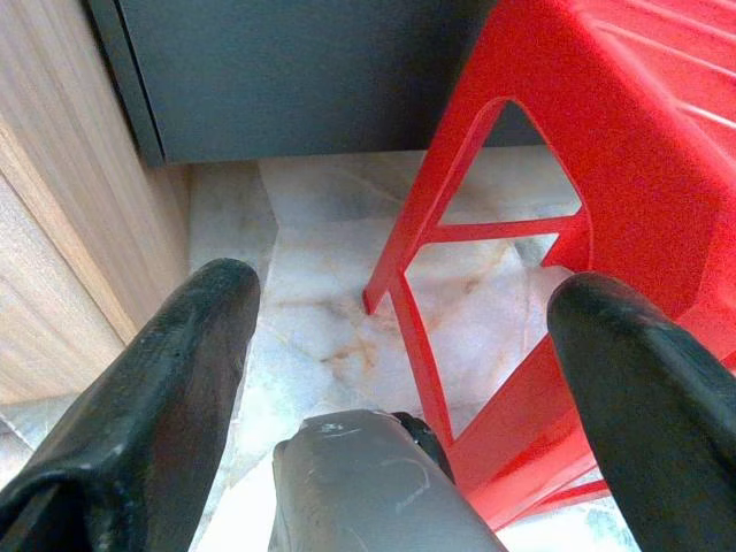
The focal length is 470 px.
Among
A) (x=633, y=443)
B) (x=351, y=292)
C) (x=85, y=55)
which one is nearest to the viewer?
(x=633, y=443)

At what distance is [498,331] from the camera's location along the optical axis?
680 mm

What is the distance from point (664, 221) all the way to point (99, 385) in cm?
21.5

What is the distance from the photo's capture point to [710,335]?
18.6cm

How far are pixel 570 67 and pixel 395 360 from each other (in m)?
0.449

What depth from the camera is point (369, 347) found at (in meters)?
0.639

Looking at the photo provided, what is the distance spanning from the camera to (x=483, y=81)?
13.51 inches

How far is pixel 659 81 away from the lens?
216 millimetres

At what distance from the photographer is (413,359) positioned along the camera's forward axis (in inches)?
20.84

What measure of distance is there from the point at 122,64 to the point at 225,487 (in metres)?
0.429

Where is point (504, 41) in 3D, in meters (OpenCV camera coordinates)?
(0.090, -0.156, 0.315)

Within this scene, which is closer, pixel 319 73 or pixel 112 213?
pixel 112 213

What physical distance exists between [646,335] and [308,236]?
27.01 inches

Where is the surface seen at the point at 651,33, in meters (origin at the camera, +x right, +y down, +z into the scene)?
(0.149, -0.128, 0.249)

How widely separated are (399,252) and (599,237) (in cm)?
33.8

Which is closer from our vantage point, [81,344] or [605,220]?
[605,220]

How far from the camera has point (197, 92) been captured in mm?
414

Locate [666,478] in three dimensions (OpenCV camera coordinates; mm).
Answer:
(43, 30, 67)

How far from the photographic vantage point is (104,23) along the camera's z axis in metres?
0.350

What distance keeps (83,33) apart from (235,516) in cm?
47.0

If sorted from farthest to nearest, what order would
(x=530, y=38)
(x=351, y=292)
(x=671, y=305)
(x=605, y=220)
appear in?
1. (x=351, y=292)
2. (x=530, y=38)
3. (x=605, y=220)
4. (x=671, y=305)

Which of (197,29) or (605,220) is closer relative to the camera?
(605,220)

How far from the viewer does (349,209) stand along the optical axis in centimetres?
78.8
